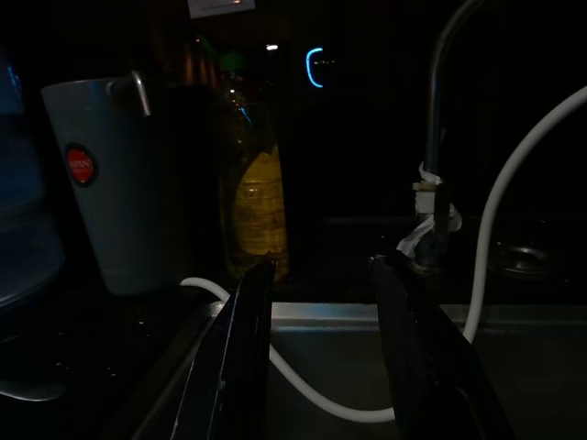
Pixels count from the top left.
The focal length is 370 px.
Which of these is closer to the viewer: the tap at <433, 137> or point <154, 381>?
Looks like point <154, 381>.
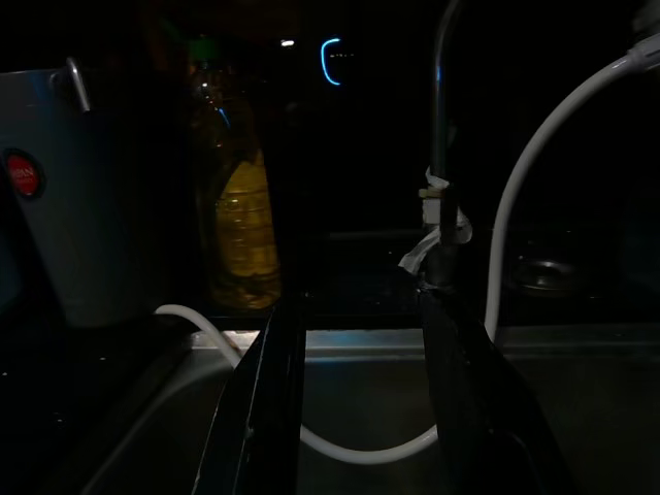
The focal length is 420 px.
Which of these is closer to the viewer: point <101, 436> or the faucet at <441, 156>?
Looks like point <101, 436>.
